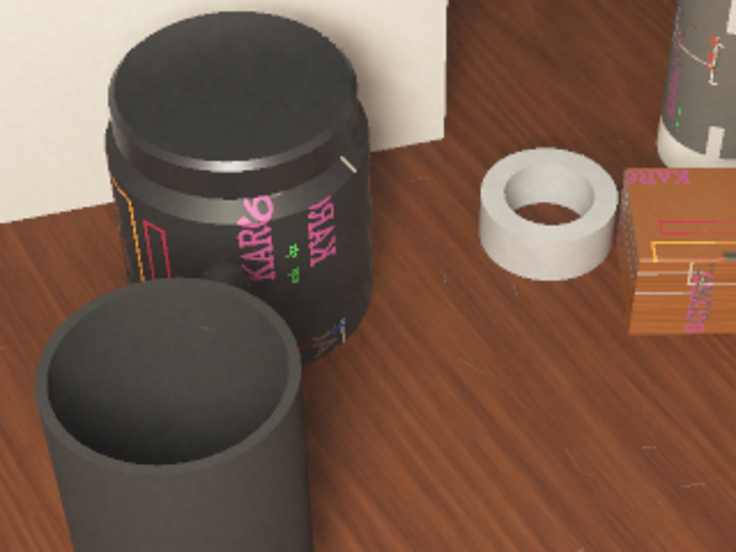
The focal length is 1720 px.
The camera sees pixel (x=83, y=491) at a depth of 43.3 centimeters.
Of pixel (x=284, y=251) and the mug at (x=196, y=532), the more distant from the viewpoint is pixel (x=284, y=251).
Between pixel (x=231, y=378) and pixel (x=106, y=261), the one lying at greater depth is pixel (x=106, y=261).
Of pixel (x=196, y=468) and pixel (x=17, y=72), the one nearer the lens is pixel (x=196, y=468).
